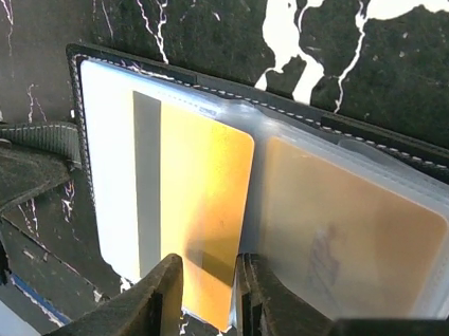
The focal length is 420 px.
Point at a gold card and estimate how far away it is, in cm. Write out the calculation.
Pixel: (354, 246)
Edge pixels: (261, 207), (426, 283)
Apparent size = √((426 - 261)² + (283 - 207)²) = 182 px
Physical size ≈ 5.1 cm
Distance = focal length × physical size / apparent size = 420 × 5.1 / 182 = 11.8 cm
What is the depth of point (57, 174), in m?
0.192
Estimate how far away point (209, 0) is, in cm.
11.9
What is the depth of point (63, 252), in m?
0.259
